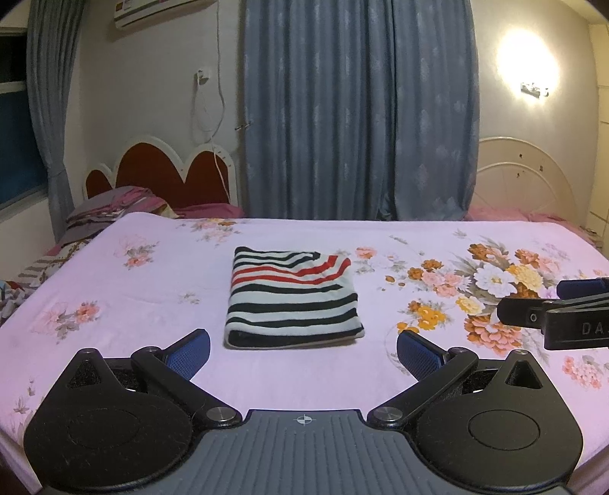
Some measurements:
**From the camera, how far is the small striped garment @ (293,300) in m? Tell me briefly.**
The camera is 0.475m from the small striped garment @ (293,300).

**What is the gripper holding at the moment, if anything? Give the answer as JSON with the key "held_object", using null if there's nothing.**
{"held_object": null}

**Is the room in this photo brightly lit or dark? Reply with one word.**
Bright

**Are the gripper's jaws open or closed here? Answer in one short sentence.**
The gripper's jaws are open.

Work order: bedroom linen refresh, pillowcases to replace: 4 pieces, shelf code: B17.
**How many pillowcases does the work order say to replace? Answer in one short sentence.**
The work order says to replace 4 pieces.

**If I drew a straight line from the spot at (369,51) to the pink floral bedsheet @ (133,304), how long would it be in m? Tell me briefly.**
They're about 1.846m apart.

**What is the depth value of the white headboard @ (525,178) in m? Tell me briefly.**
It's roughly 1.719m from the lens.

